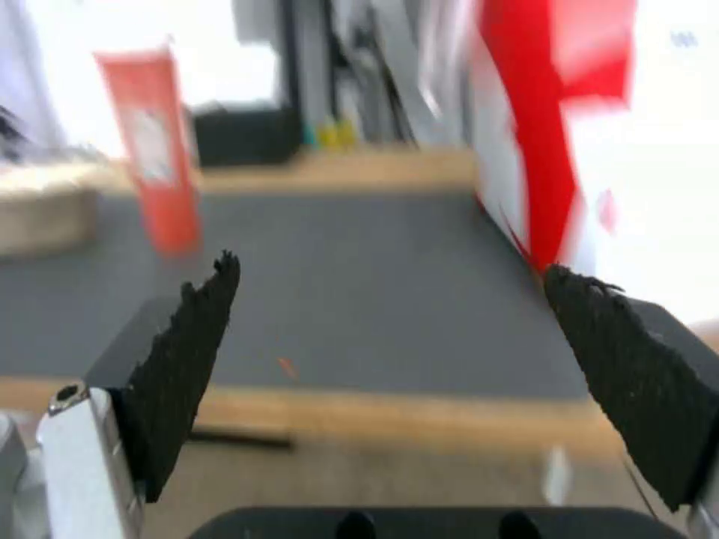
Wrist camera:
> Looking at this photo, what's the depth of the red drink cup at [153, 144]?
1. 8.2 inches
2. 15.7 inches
2.
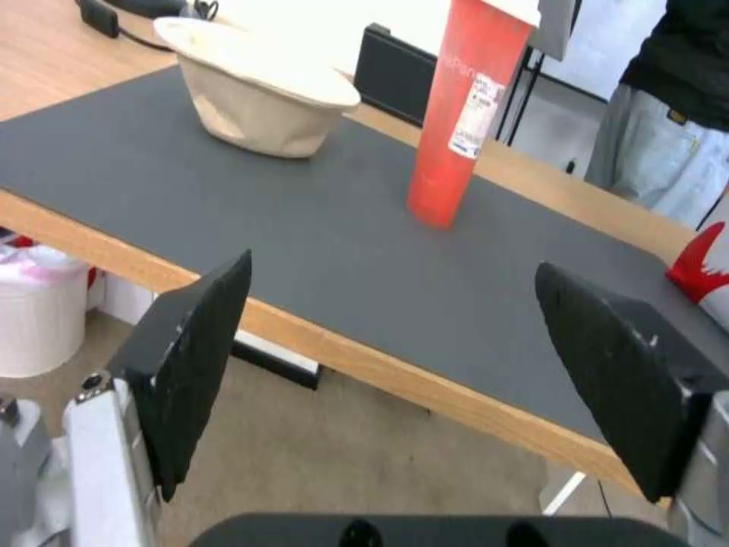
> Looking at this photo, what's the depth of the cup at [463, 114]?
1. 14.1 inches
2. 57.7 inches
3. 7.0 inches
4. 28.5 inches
1.
